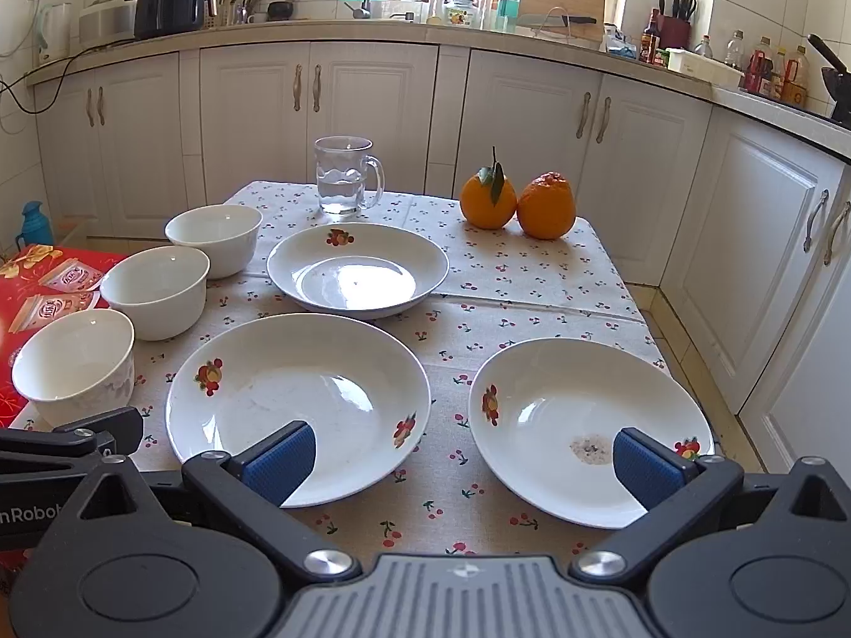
Query: depth check: moving the white plate near column 566, row 395 to the orange near column 545, row 210, does it go closer to the camera or farther from it?
Result: Farther
Query: Estimate the width of the orange near column 545, row 210: is it below 0.04 meters?
Result: No
Query: The orange near column 545, row 210 doesn't move. Which way, right or left, does the white bowl near column 157, row 286 need to travel in the image to reach it?
Result: Right
Query: Where the white plate near column 566, row 395 currently is, that's where the white bowl near column 157, row 286 should go; what's the move in the camera's left/right, up/down and forward/back directions? Give it in meters.
Result: Right 0.376 meters; down 0.093 meters; back 0.017 meters
Query: Against the orange near column 545, row 210, is the white plate near column 566, row 395 down or up in the picture?
Result: Down
